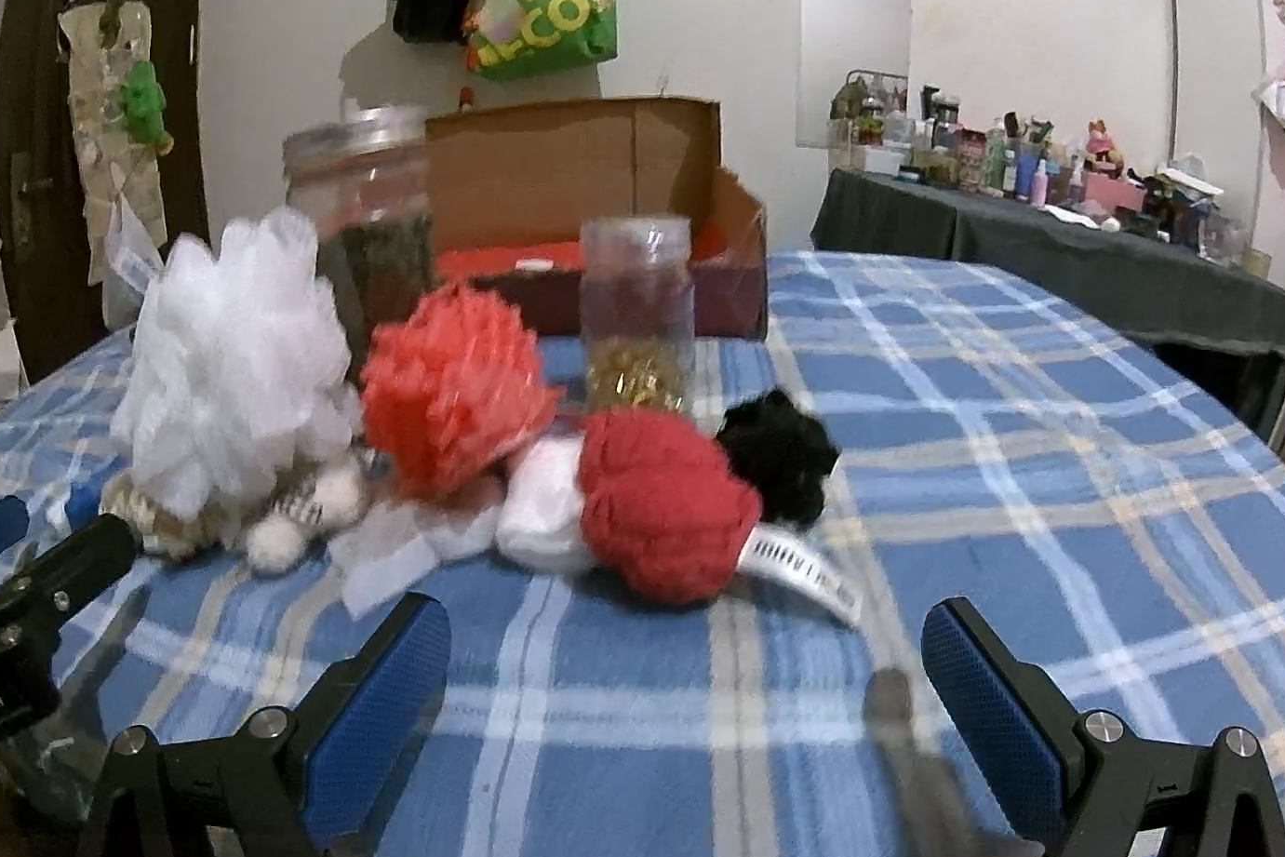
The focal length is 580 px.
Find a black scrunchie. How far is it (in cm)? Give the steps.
Location: (783, 450)
Edge pixels: (747, 402), (821, 513)
Size in the image = √((821 - 747)² + (513 - 402)²) = 133 px
Real size ≈ 4.0 cm
Distance from the camera = focal length × real size / size in the image = 580 × 4.0 / 133 = 17.4 cm
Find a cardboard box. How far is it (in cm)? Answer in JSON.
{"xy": [519, 177], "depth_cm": 48.2}
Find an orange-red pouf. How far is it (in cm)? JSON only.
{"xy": [457, 395], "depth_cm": 13.5}
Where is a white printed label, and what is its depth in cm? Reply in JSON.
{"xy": [778, 555], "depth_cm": 13.7}
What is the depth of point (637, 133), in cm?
46.8
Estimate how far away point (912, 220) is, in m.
0.87
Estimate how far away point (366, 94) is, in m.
1.14
